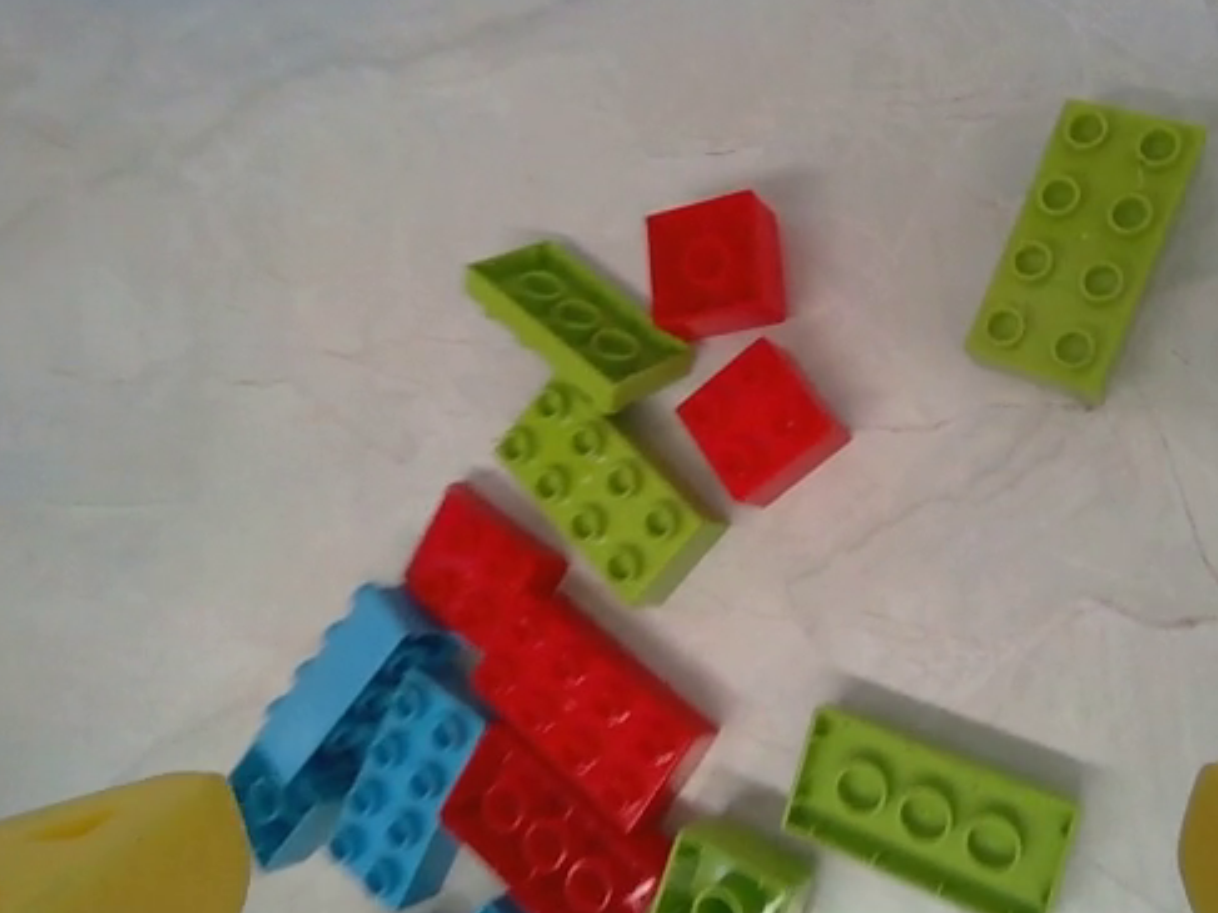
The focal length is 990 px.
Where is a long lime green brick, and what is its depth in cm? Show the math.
Position in the image: (1114, 176)
Edge pixels: (1031, 376), (1140, 113)
Apparent span = √((1140 - 1031)² + (376 - 113)²) = 285 px
Real span ≈ 6.4 cm
Depth = focal length × real span / apparent span = 990 × 6.4 / 285 = 22.2 cm
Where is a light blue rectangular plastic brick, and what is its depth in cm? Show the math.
Position in the image: (391, 844)
Edge pixels: (371, 893), (459, 694)
Apparent span = √((459 - 371)² + (893 - 694)²) = 218 px
Real span ≈ 6.4 cm
Depth = focal length × real span / apparent span = 990 × 6.4 / 218 = 29.1 cm
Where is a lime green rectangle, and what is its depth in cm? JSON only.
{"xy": [573, 318], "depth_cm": 28.4}
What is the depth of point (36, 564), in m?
0.395
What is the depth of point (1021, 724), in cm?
23.3
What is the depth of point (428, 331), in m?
0.324
